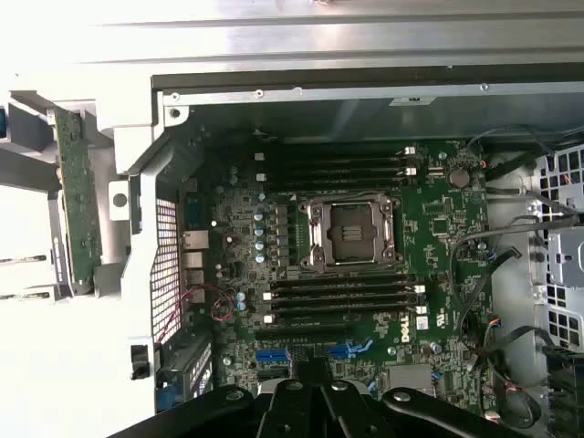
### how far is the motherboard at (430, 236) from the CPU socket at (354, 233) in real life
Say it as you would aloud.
eight centimetres

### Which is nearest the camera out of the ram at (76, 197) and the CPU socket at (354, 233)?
the ram

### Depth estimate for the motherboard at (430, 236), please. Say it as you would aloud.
thirty-six centimetres

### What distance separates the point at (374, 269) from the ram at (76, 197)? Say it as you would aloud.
twenty-eight centimetres

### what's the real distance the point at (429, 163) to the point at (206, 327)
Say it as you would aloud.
twenty-eight centimetres

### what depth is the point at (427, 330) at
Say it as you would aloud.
thirty-six centimetres

